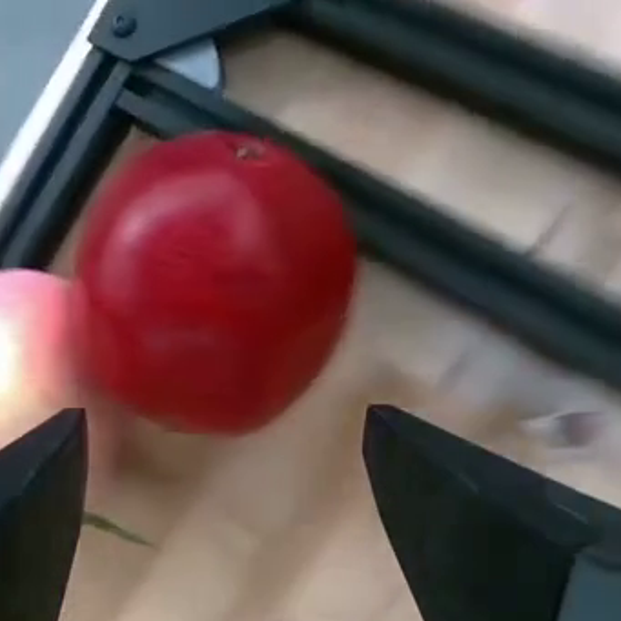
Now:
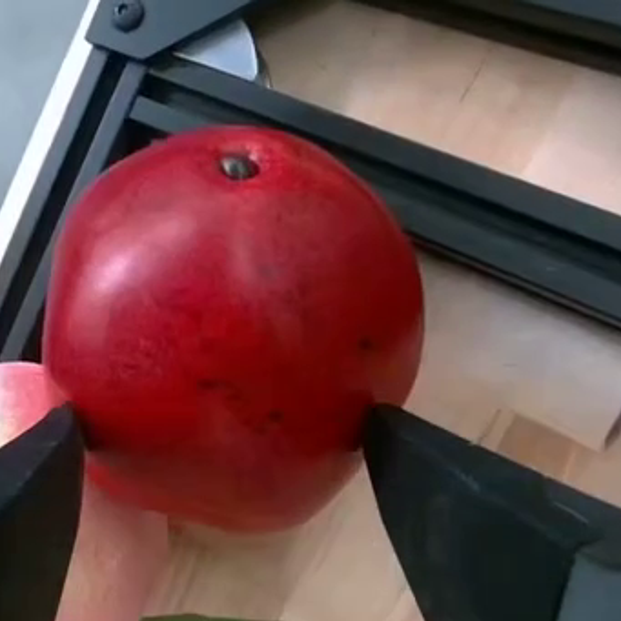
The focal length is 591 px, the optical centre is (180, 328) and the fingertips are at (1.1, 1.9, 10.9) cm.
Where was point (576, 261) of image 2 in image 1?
[435, 249]
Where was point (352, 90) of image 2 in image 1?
[287, 107]
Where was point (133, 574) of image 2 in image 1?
[110, 454]
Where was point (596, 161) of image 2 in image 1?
[457, 181]
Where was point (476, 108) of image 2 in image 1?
[375, 131]
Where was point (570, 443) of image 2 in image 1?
[419, 383]
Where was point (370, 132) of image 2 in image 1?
[297, 138]
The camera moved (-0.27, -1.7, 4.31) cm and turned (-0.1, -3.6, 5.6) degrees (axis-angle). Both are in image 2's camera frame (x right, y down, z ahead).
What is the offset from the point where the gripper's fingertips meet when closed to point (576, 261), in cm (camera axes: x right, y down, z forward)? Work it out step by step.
In image 1: (435, 249)
Lens distortion: small
Corrected for the turn = (435, 249) rotated by (0.1, 3.6, -5.6) degrees = (471, 219)
Disparity in x = 471 − 576 = -105 px
Pixels from centre = 471 − 180 = 291 px
Depth = (focal length × move right − pixels from centre × move ahead) ÷ disparity = (591 × (-0.27) − 291 × 4.31) ÷ (-105) = (-159.57 − 1254.21) ÷ (-105) = -1413.78 ÷ (-105) = 13.5 cm
Right of the camera = (x − centre x) × depth ÷ focal length = (576 − 180) × 13.5 ÷ 591 = 9.0 cm
Down from the camera = (y − centre y) × depth ÷ focal length = (261 − 328) × 13.5 ÷ 591 = -1.5 cm
Offset = (right, down, depth) − fingertips = (9.0, -1.5, 13.5) − (1.1, 1.9, 10.9) = (7.9, -3.4, 2.6) cm
Between the fingers? no
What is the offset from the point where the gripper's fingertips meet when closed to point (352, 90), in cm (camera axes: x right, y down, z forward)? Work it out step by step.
In image 1: (287, 107)
Lens distortion: small
Corrected for the turn = (287, 107) rotated by (0.1, 3.6, -5.6) degrees = (303, 92)
Disparity in x = 303 − 352 = -49 px
Pixels from centre = 303 − 180 = 123 px
Depth = (focal length × move right − pixels from centre × move ahead) ÷ disparity = (591 × (-0.27) − 123 × 4.31) ÷ (-49) = (-159.57 − 530.13) ÷ (-49) = -689.7 ÷ (-49) = 14.1 cm
Right of the camera = (x − centre x) × depth ÷ focal length = (352 − 180) × 14.1 ÷ 591 = 4.1 cm
Down from the camera = (y − centre y) × depth ÷ focal length = (90 − 328) × 14.1 ÷ 591 = -5.7 cm
Offset = (right, down, depth) − fingertips = (4.1, -5.7, 14.1) − (1.1, 1.9, 10.9) = (3.0, -7.6, 3.2) cm
Between the fingers? no
